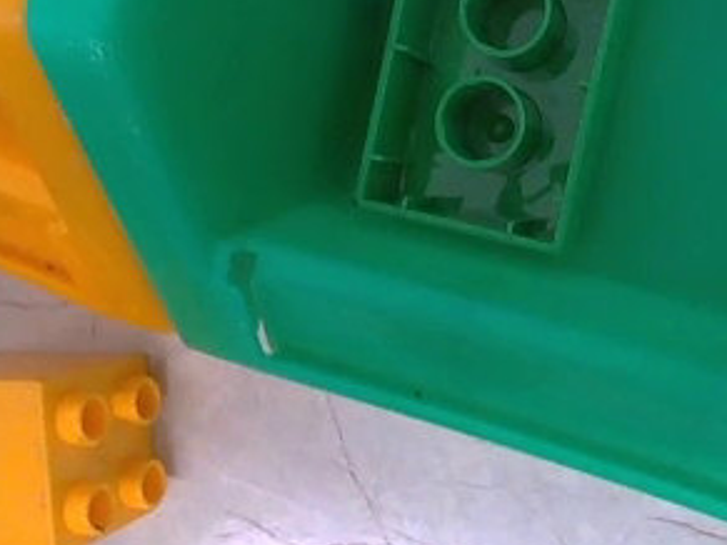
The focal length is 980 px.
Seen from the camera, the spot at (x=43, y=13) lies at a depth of 4 inches.
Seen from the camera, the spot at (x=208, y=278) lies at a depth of 5 inches.
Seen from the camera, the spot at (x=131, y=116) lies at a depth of 4 inches.
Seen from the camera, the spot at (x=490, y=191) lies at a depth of 6 inches.
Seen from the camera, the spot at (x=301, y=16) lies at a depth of 5 inches.
